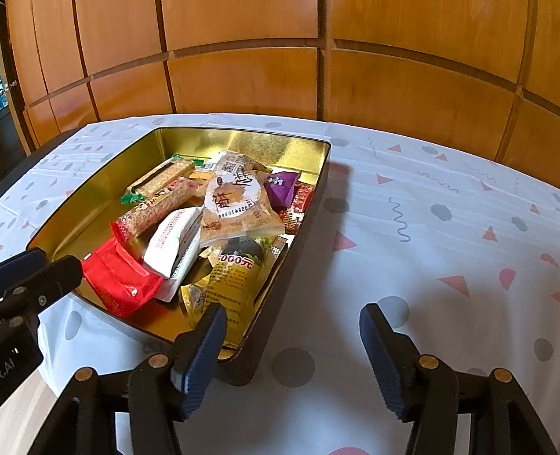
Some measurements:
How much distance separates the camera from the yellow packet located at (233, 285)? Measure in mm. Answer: Roughly 195 millimeters.
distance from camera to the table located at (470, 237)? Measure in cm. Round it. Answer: Approximately 26 centimeters.
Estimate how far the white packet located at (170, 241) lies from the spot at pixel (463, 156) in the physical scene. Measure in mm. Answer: Roughly 494 millimeters in a straight line.
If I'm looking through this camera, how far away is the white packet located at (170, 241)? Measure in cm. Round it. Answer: 24 centimeters or so.
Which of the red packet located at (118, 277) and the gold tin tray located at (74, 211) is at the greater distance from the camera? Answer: The gold tin tray is further away.
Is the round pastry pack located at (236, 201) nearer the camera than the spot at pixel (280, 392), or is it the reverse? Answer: Should be the spot at pixel (280, 392).
